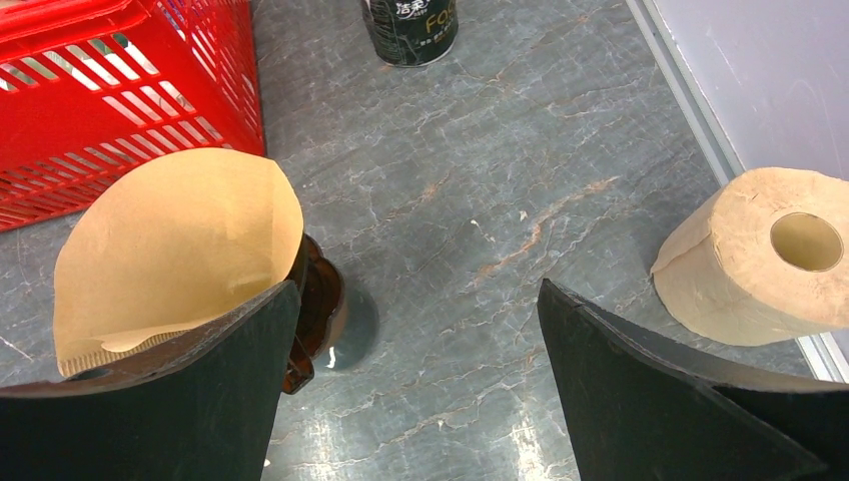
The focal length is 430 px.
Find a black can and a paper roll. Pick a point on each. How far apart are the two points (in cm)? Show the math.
Black can: at (410, 25), depth ≈ 43.2 cm
Paper roll: at (750, 271), depth ≈ 27.6 cm
Gap across the image ≈ 32.5 cm
Depth gap = 43.2 - 27.6 = 15.6 cm
Distance = √(gap across the image² + depth gap²) = √(32.5² + 15.6²) = 36.1 cm
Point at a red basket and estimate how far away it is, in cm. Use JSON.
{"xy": [131, 87], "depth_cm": 31.9}
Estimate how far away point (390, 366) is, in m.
0.390
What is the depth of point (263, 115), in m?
0.499
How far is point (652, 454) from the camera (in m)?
0.077
